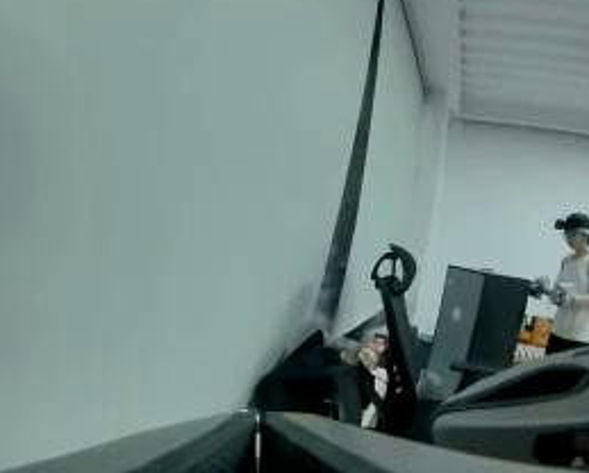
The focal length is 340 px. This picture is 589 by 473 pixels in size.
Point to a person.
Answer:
(583,283)

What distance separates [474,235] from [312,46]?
10.646 feet

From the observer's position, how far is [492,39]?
246.8 cm

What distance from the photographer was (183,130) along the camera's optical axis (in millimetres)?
542

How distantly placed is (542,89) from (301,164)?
340.7 centimetres

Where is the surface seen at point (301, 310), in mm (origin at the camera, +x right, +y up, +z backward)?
(27, -267, -1218)

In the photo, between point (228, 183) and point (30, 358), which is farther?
point (228, 183)

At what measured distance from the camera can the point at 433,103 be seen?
298.6 centimetres

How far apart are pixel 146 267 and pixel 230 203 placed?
25.5 cm

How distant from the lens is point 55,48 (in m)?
0.31

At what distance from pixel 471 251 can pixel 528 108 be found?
172.8cm

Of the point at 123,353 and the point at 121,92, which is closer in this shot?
the point at 121,92

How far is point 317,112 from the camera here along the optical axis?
1.05 meters

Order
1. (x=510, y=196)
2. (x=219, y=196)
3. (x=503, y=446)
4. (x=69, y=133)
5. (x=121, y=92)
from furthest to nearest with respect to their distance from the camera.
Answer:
(x=510, y=196) → (x=219, y=196) → (x=121, y=92) → (x=69, y=133) → (x=503, y=446)

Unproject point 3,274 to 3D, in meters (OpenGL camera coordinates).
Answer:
(-0.322, -0.042, -0.299)

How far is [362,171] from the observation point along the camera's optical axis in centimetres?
150.1

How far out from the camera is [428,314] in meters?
3.58

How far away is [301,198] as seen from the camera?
1.04 metres
